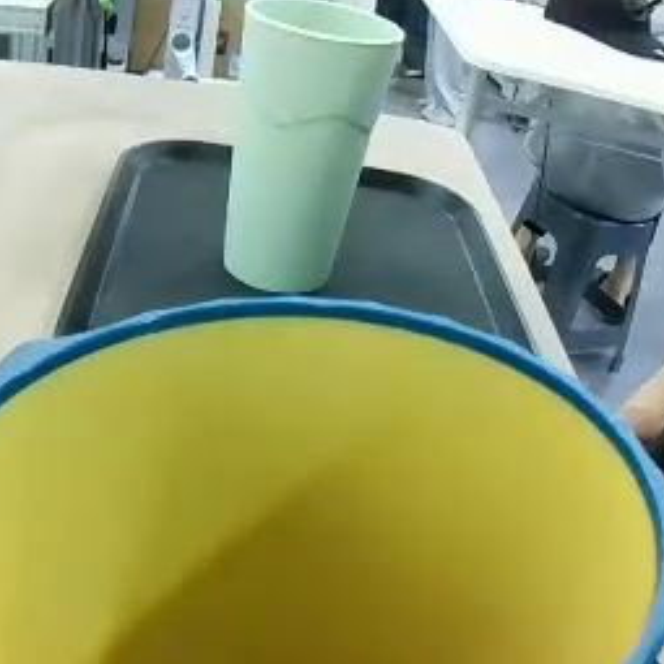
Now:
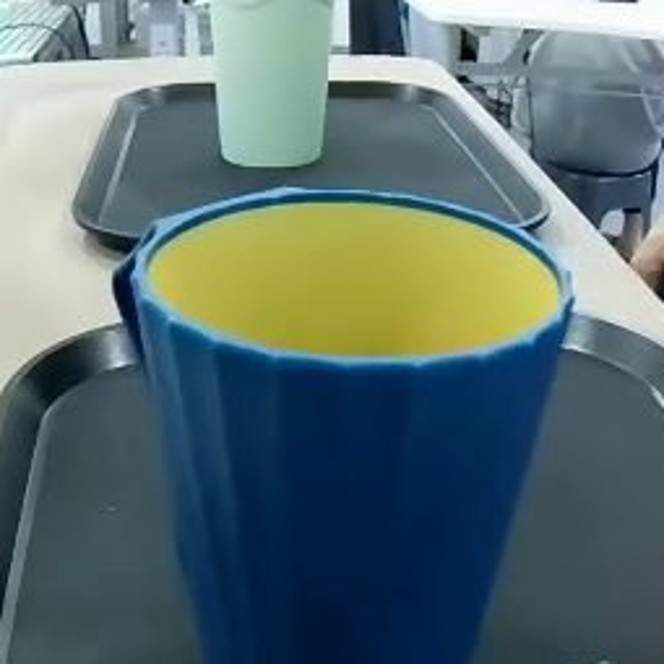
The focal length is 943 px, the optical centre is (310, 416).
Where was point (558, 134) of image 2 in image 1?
[568, 167]
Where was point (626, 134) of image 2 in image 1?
[636, 185]
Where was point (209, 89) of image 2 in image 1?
[223, 160]
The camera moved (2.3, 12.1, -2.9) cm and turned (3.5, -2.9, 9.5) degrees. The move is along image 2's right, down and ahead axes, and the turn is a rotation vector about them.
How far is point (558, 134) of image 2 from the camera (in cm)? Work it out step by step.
In image 1: (568, 167)
Lens distortion: too large to triangulate
Depth ~ 205.5 cm
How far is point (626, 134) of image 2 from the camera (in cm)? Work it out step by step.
In image 1: (636, 185)
Lens distortion: too large to triangulate
Depth ~ 204.4 cm
